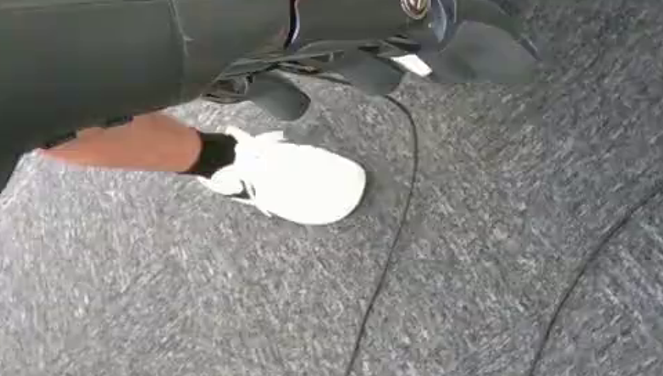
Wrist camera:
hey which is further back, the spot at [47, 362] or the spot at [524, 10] spot at [47, 362]
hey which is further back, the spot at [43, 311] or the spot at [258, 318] spot at [43, 311]
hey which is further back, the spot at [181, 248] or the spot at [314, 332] spot at [181, 248]
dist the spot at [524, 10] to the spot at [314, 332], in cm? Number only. 52.7
